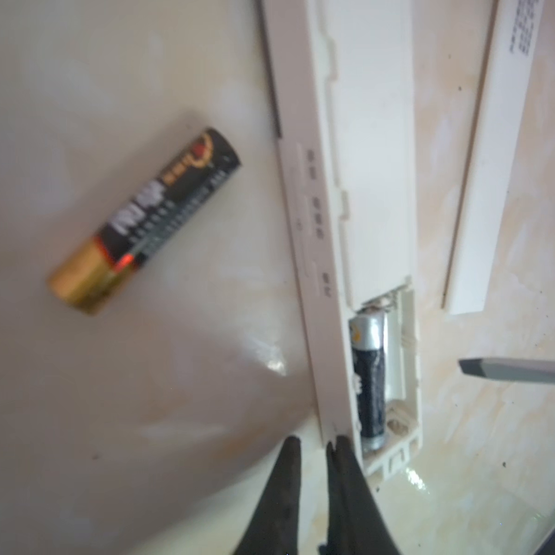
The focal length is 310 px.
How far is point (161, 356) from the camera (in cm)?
7.6
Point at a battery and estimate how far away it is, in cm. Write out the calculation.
Location: (93, 274)
Opposite edges: (65, 301), (226, 140)
Size in the image = √((226 - 65)² + (301 - 140)²) = 228 px
Physical size ≈ 4.2 cm
Depth = focal length × physical size / size in the image = 310 × 4.2 / 228 = 5.7 cm
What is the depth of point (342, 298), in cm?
7.9
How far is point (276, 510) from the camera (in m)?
0.065
